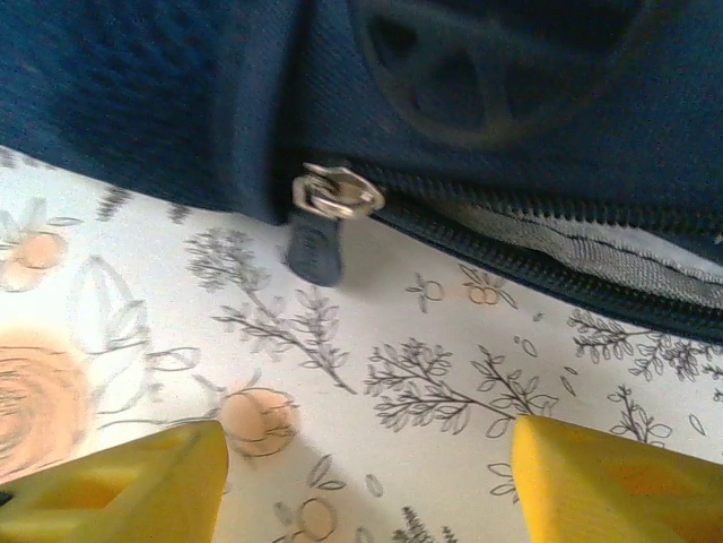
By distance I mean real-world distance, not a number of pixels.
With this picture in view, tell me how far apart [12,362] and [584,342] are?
0.148 meters

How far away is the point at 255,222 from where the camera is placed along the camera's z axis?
12.6 cm

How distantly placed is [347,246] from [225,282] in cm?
3.5

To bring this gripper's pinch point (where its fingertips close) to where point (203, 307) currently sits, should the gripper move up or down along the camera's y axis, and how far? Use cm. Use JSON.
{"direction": "up", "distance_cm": 2.6}

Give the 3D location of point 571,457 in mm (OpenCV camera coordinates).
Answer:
(34, 30, 71)

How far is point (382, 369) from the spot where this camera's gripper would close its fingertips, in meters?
0.024

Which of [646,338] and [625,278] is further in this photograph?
[646,338]

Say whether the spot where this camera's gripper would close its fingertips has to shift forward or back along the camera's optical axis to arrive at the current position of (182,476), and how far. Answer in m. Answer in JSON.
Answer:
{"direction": "back", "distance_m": 0.020}

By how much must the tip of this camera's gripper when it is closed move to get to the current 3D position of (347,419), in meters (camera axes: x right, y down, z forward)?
(-0.006, 0.001, 0.016)

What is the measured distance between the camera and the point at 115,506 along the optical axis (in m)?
0.060

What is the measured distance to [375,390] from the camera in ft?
0.369

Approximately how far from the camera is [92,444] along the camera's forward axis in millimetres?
99

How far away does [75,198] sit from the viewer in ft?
0.397

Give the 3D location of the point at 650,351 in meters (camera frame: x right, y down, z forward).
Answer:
(0.083, 0.023, 0.127)

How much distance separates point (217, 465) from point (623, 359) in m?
0.110

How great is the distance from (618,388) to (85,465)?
126 millimetres

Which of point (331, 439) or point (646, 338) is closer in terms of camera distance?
point (331, 439)

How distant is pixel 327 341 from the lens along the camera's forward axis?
11.6 centimetres

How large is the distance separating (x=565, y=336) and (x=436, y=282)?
40 mm

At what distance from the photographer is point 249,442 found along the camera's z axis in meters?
0.104

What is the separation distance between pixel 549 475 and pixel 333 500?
50 millimetres

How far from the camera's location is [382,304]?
121mm

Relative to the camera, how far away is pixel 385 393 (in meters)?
0.113

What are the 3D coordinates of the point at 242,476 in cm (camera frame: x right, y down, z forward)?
(-2.8, 4.7, 10.1)
